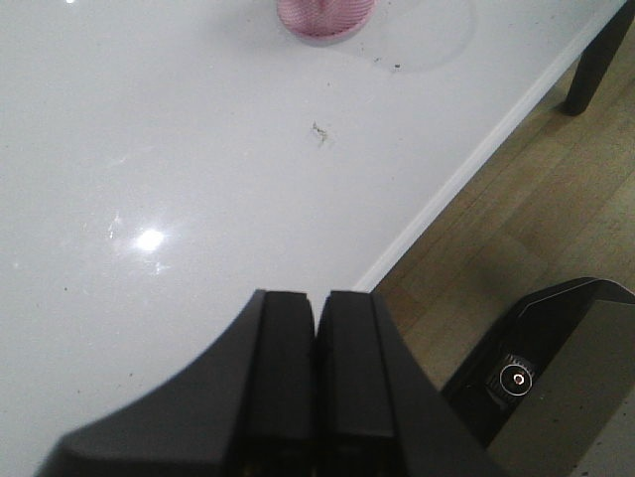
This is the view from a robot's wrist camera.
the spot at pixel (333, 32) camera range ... 37.0 centimeters
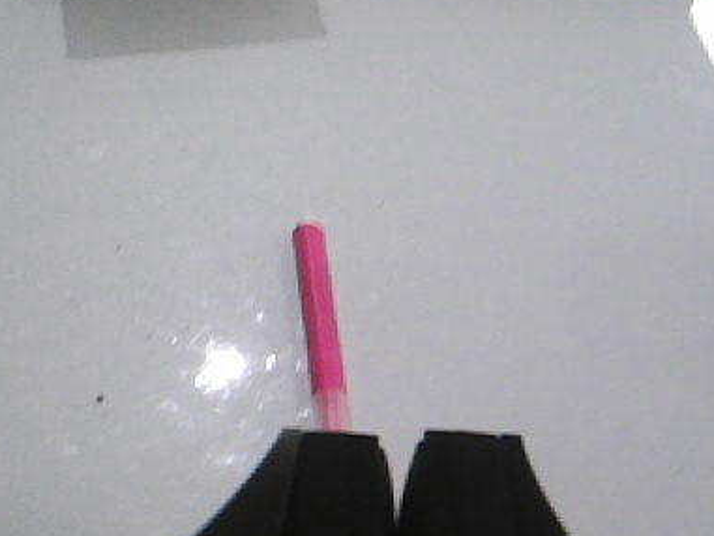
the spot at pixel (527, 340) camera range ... 42.2 centimeters
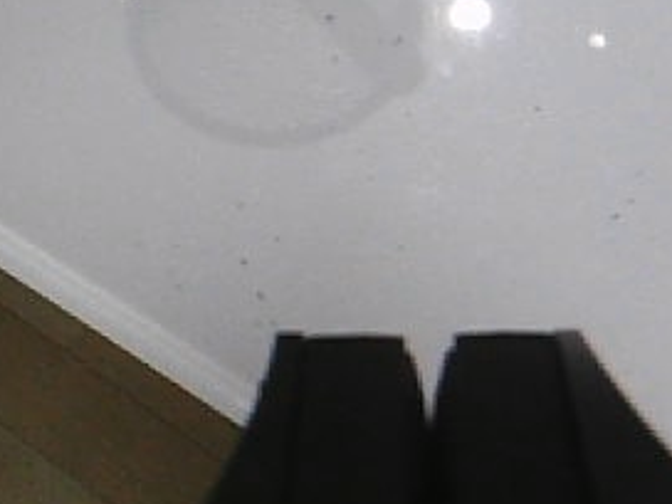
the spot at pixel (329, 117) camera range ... 37.2 centimeters
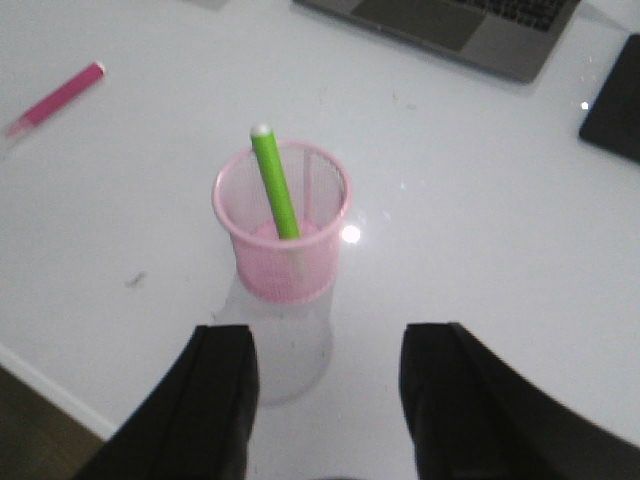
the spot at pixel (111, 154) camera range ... 46.2 centimeters
